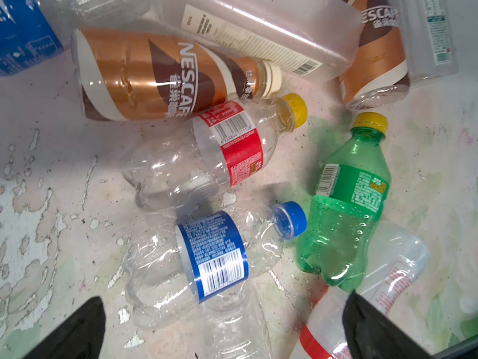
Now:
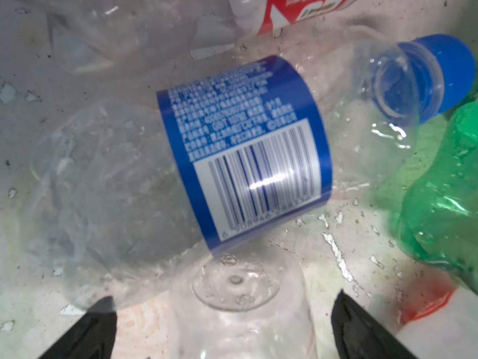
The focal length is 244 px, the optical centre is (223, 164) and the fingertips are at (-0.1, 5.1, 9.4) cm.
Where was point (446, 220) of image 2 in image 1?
[318, 248]
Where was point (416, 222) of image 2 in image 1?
[306, 251]
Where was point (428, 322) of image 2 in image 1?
[320, 303]
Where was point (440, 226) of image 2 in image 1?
[315, 252]
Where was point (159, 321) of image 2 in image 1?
[183, 339]
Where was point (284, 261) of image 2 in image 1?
[247, 286]
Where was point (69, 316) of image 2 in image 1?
[129, 348]
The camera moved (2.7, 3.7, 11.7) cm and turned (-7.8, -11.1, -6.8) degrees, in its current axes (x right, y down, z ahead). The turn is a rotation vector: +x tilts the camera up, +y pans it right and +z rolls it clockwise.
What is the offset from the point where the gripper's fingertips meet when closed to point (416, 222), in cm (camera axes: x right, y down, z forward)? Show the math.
Same point in image 1: (306, 251)
Lens distortion: small
With the camera's turn undone = (306, 251) rotated by (7.8, 11.1, 6.8) degrees = (348, 233)
Parallax in x = 348 − 416 = -68 px
Pixels from centre = 348 − 223 = 125 px
Depth = (focal length × move right − pixels from centre × move ahead) ÷ parallax = (244 × 2.7 − 125 × 11.7) ÷ (-68) = (658.8 − 1462.5) ÷ (-68) = -803.7 ÷ (-68) = 11.8 cm
Right of the camera ≈ 9.4 cm
Down from the camera ≈ 2.6 cm
From the fingertips = (right, down, depth) − fingertips = (9.4, 2.6, 11.8) − (-0.1, 5.1, 9.4) = (9.5, -2.5, 2.4) cm
Between the fingers? no
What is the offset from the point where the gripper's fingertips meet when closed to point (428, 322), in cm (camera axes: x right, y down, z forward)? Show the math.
Same point in image 1: (320, 303)
Lens distortion: small
With the camera's turn undone = (320, 303) rotated by (7.8, 11.1, 6.8) degrees = (354, 285)
Parallax in x = 354 − 428 = -74 px
Pixels from centre = 354 − 223 = 131 px
Depth = (focal length × move right − pixels from centre × move ahead) ÷ parallax = (244 × 2.7 − 131 × 11.7) ÷ (-74) = (658.8 − 1532.7) ÷ (-74) = -873.9 ÷ (-74) = 11.8 cm
Right of the camera ≈ 10.0 cm
Down from the camera ≈ 7.1 cm
From the fingertips = (right, down, depth) − fingertips = (10.0, 7.1, 11.8) − (-0.1, 5.1, 9.4) = (10.1, 2.0, 2.4) cm
Between the fingers? no
